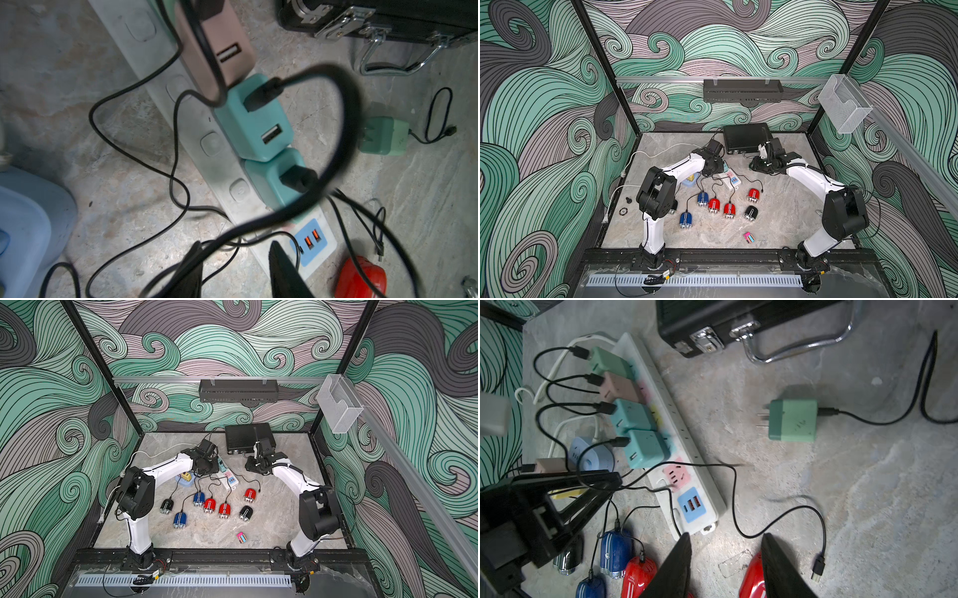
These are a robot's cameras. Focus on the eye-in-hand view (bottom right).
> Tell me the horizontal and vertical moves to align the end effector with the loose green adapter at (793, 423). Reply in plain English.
The planar move that aligns the end effector with the loose green adapter at (793, 423) is 2.8 inches to the right and 1.2 inches up.
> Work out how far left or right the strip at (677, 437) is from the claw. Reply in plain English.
With respect to the gripper tips, the lateral displacement of the strip at (677, 437) is 2.4 inches to the left.
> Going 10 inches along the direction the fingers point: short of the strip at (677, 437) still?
No
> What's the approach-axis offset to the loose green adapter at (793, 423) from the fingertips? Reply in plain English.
Looking down the gripper's axis, the fingertips are behind the loose green adapter at (793, 423) by 4.0 inches.
